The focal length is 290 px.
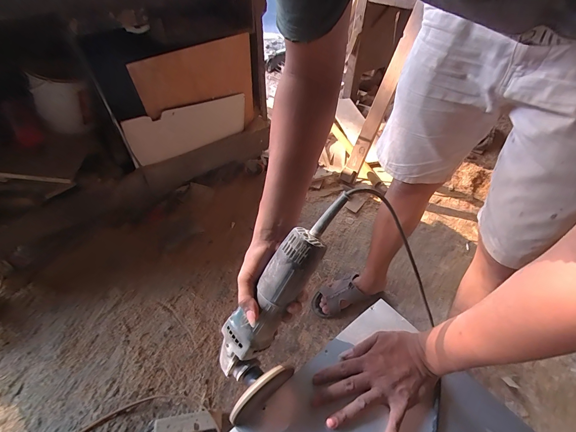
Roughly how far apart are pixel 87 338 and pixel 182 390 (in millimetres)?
377

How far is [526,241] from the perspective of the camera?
46.2 cm

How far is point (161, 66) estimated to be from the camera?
0.916m

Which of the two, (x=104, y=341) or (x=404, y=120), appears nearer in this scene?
(x=404, y=120)

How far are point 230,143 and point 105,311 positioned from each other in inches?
31.19

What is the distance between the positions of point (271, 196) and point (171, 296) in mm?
780

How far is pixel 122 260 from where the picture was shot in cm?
129.6

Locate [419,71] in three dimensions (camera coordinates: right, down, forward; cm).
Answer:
(23.7, -26.1, 52.9)

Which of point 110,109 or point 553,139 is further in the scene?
point 110,109

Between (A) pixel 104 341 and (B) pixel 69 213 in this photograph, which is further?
(B) pixel 69 213

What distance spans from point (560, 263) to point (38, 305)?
4.545 feet

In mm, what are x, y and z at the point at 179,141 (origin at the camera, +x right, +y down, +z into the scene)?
(-415, -283, 1120)

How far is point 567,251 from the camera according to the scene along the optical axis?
243mm

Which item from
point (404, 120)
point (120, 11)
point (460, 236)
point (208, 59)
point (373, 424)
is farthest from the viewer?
point (460, 236)

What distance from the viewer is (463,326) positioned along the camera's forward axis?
0.344 metres

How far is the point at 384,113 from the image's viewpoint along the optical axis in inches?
52.47

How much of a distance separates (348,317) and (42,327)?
1023 millimetres

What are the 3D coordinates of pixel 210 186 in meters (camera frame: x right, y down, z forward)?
(-0.355, -0.135, 1.342)

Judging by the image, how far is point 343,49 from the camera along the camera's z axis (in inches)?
15.60

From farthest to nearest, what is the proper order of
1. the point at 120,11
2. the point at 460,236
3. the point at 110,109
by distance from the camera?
the point at 460,236
the point at 110,109
the point at 120,11

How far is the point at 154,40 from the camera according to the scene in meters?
0.989

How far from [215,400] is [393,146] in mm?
813

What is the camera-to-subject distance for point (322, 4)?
0.995 feet
